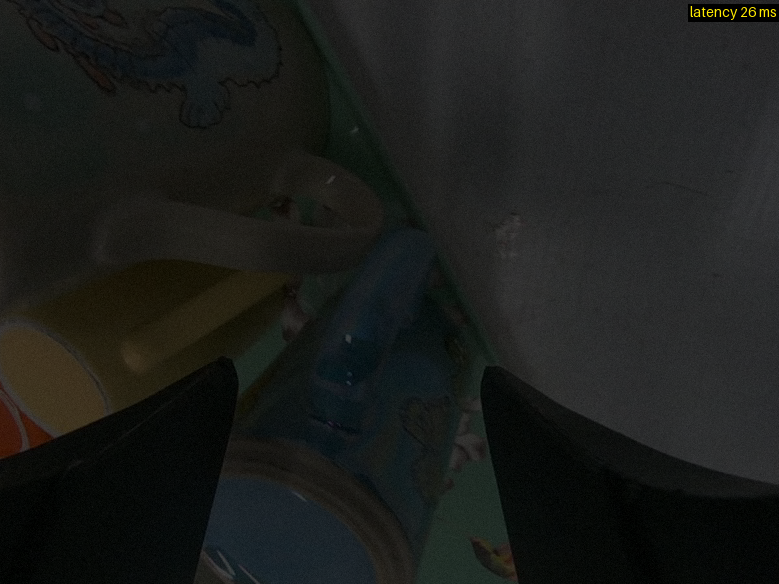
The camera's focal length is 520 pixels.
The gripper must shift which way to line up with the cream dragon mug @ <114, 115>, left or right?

Left.

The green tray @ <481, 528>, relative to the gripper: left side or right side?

Right, as far as I can tell.

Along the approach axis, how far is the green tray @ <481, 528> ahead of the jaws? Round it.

It's 1cm.

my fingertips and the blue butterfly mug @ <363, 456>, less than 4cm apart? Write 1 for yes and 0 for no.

1

